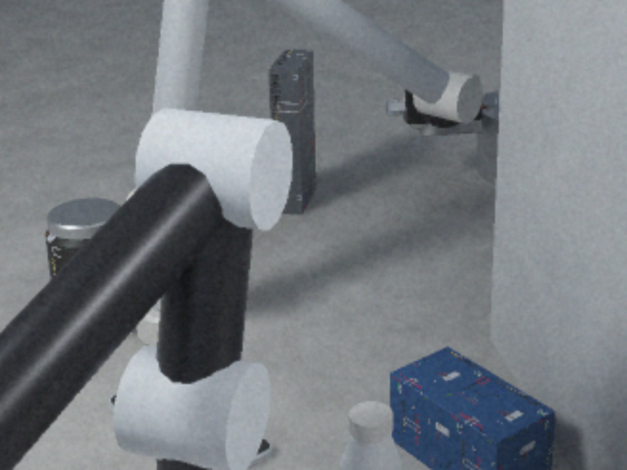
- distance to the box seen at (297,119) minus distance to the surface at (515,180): 0.36 m.
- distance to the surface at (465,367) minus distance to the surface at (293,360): -0.15 m.
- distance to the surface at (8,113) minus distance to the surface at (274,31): -0.43 m.
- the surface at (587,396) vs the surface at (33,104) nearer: The surface at (587,396).
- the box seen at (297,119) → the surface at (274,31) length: 0.91 m.
